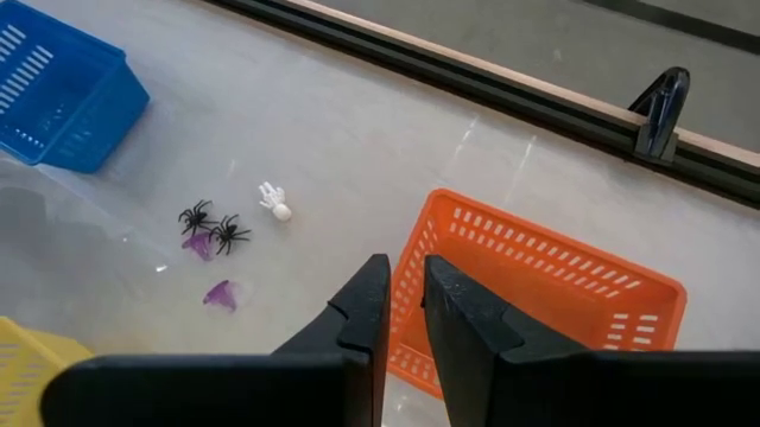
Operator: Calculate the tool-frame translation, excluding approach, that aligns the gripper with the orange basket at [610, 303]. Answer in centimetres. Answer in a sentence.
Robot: The gripper should go 14.5 cm to the right and 9.2 cm down.
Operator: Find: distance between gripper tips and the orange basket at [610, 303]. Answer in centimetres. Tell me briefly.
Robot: Around 21.1 cm to the orange basket.
